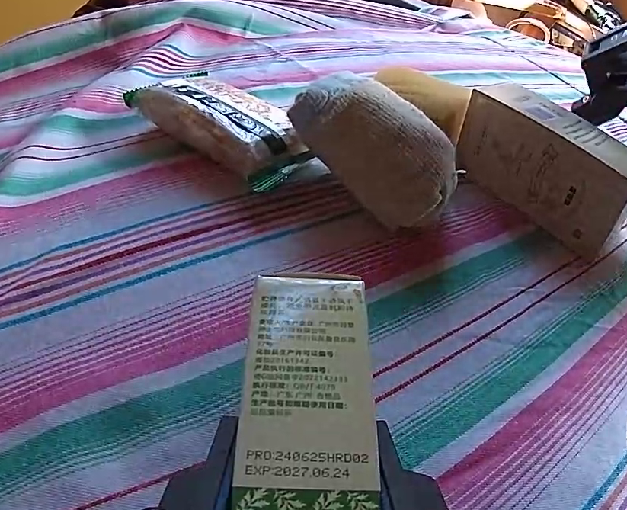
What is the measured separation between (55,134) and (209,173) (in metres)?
0.089

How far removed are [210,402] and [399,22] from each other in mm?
572

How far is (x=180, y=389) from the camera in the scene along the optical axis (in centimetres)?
12.9

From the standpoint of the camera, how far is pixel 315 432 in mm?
99

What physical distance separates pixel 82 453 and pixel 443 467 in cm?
10.1

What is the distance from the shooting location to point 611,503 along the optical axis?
0.366 feet

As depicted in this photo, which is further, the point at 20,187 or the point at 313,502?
the point at 20,187

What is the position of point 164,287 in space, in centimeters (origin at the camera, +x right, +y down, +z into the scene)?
(-5.2, 1.1, 15.8)

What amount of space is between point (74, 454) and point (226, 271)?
0.085 m

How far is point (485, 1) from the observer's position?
87.3 centimetres

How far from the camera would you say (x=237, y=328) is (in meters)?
0.150

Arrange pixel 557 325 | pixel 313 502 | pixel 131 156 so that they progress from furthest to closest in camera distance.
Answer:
pixel 131 156 → pixel 557 325 → pixel 313 502

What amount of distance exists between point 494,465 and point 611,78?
0.664 ft

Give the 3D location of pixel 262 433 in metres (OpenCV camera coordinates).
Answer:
(-0.011, 0.040, 0.099)

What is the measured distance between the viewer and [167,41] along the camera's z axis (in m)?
0.310

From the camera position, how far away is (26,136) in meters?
0.227

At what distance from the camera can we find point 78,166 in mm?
207

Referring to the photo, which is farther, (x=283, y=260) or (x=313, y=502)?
(x=283, y=260)

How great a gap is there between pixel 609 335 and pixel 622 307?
26 mm

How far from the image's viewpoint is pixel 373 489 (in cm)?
8.8

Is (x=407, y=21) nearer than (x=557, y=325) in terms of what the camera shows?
No

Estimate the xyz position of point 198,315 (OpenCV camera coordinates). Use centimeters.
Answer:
(-3.8, 2.0, 15.1)

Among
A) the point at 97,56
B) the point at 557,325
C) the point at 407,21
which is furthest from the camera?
the point at 407,21
